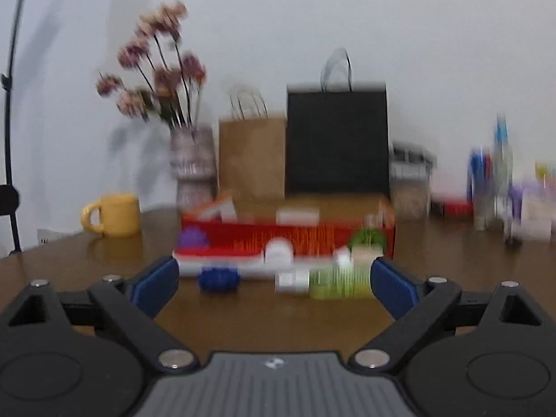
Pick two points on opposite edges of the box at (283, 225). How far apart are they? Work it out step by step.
True span ≈ 32.2 cm
Edges: (182, 225), (394, 225)
Span in the image = 394 − 182 = 212 px
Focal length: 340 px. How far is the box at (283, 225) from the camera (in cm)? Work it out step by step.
Distance from the camera = focal length × true span / span in the image = 340 × 32.2 / 212 = 51.6 cm
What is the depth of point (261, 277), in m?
0.45
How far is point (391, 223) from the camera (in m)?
0.46
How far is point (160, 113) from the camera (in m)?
0.90
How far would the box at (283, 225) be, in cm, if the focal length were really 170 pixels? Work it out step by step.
Distance from the camera = focal length × true span / span in the image = 170 × 32.2 / 212 = 25.8 cm
